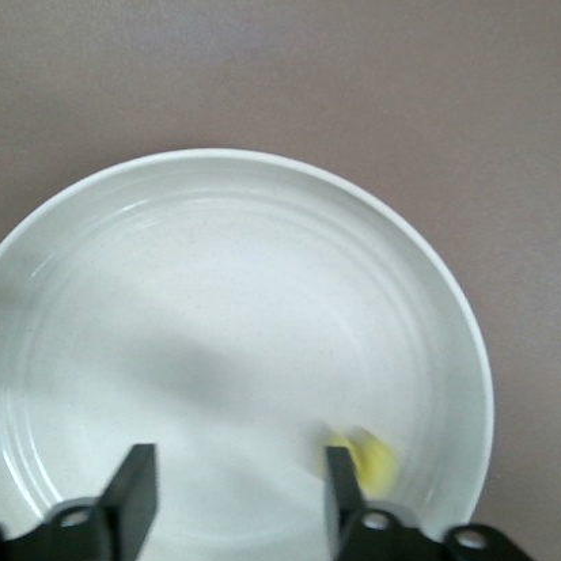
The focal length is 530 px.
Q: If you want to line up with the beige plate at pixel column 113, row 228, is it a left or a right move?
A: left
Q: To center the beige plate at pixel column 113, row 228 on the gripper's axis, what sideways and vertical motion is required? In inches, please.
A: 1.9 inches to the left and 3.0 inches up
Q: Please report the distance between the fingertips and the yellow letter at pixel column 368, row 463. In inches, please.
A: 2.6 inches
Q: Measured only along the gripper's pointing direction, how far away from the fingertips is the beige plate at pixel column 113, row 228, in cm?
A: 3.8 centimeters
